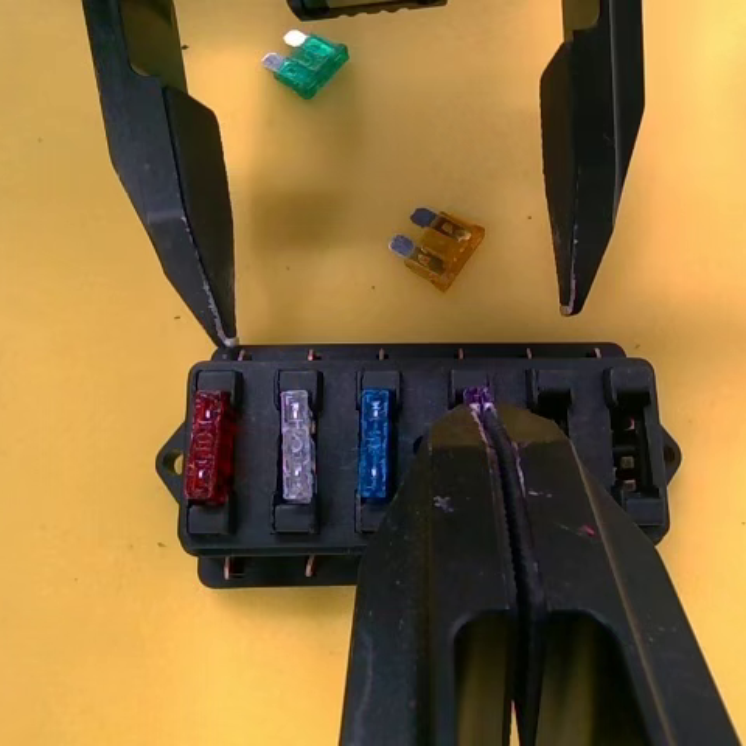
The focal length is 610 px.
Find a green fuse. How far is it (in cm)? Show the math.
Position in the image: (308, 61)
Edge pixels: (282, 83), (326, 39)
Size in the image = √((326 - 282)² + (83 - 39)²) = 62 px
Real size ≈ 1.6 cm
Depth = focal length · real size / size in the image = 610 · 1.6 / 62 = 15.7 cm
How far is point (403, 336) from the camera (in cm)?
13.9
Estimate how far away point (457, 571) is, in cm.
6.0
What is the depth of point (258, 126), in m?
0.155
